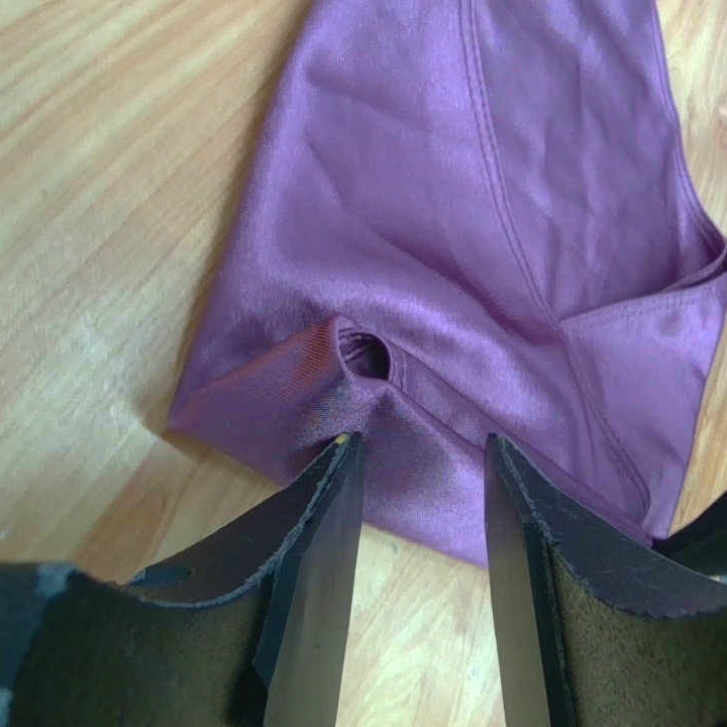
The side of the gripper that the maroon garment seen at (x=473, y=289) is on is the right.
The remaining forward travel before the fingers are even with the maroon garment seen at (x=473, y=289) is 8cm.
